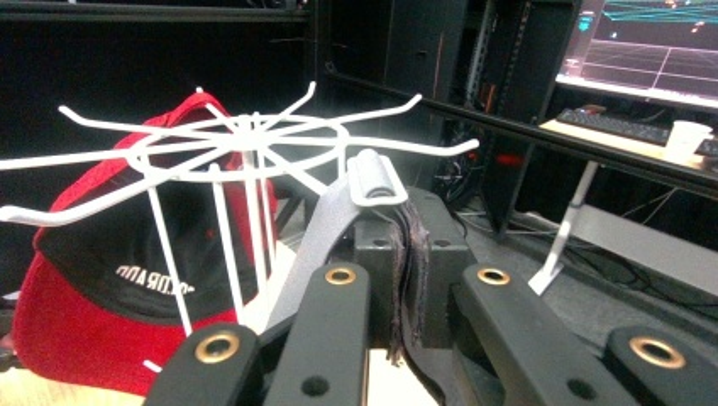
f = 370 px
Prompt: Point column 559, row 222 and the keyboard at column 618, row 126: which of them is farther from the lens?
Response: point column 559, row 222

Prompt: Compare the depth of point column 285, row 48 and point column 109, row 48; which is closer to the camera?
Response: point column 109, row 48

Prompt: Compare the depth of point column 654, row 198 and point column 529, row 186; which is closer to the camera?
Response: point column 654, row 198

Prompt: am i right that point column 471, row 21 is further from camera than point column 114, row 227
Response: yes

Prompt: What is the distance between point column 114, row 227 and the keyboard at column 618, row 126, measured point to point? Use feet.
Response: 4.5 ft

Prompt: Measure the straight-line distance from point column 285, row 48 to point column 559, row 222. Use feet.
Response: 5.4 ft

